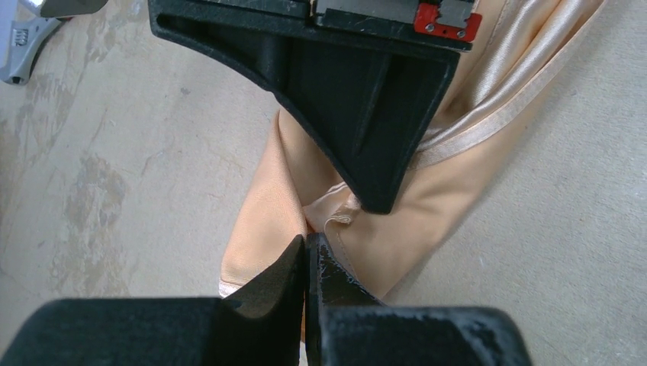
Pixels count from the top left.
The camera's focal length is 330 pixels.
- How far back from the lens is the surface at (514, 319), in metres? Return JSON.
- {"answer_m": 0.145}
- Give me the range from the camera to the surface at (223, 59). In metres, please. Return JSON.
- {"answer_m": 0.107}
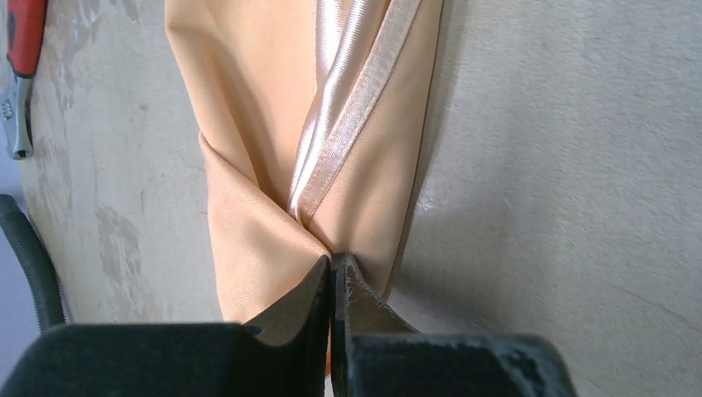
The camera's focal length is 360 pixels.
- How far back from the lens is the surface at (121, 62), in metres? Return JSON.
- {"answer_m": 0.239}
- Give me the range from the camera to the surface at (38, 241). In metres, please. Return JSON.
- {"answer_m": 0.424}
